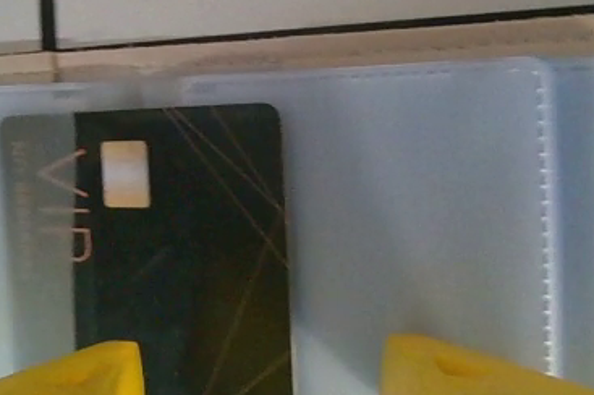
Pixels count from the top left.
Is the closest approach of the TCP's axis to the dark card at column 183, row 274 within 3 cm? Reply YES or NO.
YES.
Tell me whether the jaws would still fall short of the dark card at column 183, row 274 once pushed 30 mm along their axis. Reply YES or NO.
NO.
